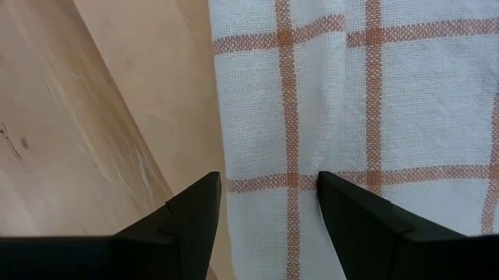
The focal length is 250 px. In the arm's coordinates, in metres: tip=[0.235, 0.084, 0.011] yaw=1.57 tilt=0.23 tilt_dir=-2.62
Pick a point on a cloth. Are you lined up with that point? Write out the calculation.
Cloth: at (357, 78)
Where the gripper would land: (273, 179)
Error right in the image ≈ 0.036 m
Error up in the image ≈ 0.045 m
Image right, in the arm's axes = (cos(yaw), sin(yaw)) = (cos(1.57), sin(1.57)) = (0.001, 1.000)
Image up, in the arm's axes = (-sin(yaw), cos(yaw)) = (-1.000, 0.001)
Move = error right × image right + error up × image up = 0.036 × (0.001, 1.000) + 0.045 × (-1.000, 0.001) = (-0.045, 0.036) m
Target = tip + move = (0.235, 0.084) + (-0.045, 0.036) = (0.190, 0.120) m
Length of the move = √((-0.045)² + 0.036²) = 0.058 m
Lined up (within 0.02 m)? 0.058 ≥ 0.02, so no
